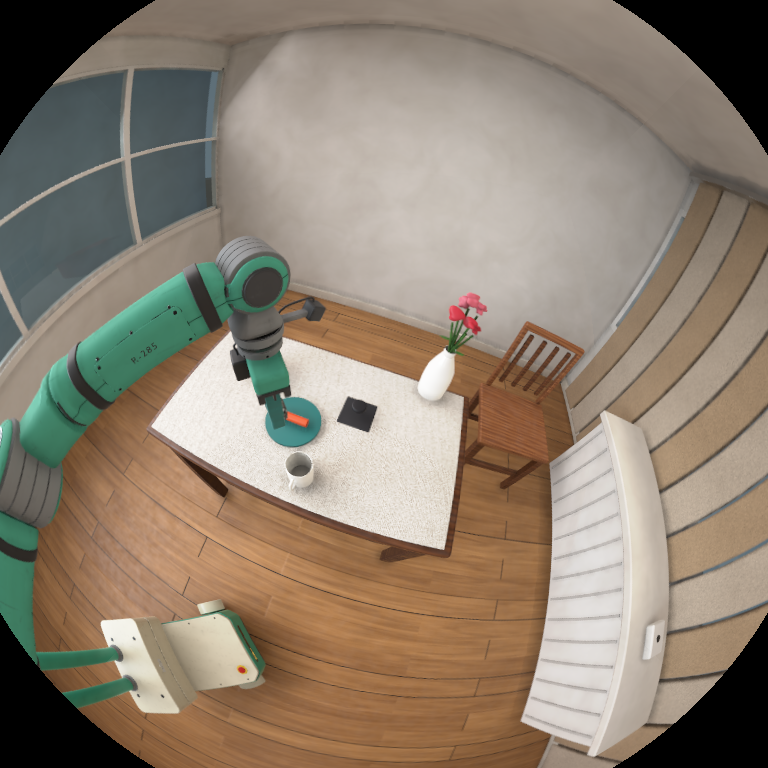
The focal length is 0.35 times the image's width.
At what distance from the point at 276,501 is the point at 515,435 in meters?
1.206

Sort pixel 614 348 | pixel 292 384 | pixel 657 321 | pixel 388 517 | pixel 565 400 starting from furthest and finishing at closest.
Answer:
1. pixel 565 400
2. pixel 614 348
3. pixel 657 321
4. pixel 292 384
5. pixel 388 517

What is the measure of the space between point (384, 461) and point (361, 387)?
287mm

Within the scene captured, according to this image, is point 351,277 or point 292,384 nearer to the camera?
point 292,384

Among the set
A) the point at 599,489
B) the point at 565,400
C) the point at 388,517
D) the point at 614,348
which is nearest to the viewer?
the point at 388,517

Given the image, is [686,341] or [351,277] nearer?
[686,341]

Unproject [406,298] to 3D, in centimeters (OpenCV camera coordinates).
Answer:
(20.4, -77.5, 235.5)

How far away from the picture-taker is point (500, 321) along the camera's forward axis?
2.252m

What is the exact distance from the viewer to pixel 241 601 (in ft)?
2.914

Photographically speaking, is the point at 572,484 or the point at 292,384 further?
the point at 572,484

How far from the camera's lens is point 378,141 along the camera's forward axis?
1.398 meters

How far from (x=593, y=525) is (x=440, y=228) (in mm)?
2244

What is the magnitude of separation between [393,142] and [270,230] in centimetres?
138.6

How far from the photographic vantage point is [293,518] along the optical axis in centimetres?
125.2

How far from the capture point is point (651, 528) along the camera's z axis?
737mm

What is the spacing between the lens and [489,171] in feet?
4.534

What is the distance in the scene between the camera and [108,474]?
1.015 metres

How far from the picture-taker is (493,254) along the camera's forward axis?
184.1cm

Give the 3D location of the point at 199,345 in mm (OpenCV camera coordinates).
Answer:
(-1526, -318, 1852)

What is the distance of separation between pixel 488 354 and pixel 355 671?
105.50 inches

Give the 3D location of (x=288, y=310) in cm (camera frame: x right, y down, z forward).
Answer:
(-88.5, -68.1, 232.7)

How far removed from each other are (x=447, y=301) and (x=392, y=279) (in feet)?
1.717

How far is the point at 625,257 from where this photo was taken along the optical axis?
4.598 feet
